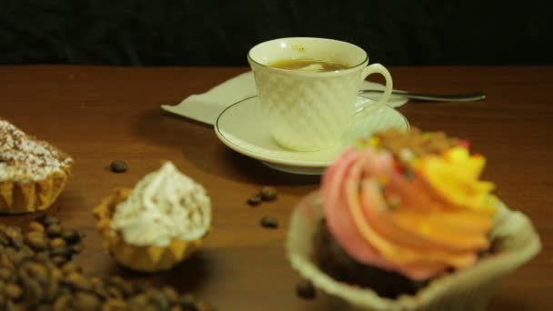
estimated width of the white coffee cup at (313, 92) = 9 centimetres
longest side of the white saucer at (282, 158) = 13 centimetres
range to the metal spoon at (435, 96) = 88 centimetres
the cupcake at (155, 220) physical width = 6 centimetres
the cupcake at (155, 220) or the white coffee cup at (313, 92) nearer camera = the cupcake
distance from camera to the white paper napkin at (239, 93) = 89 centimetres
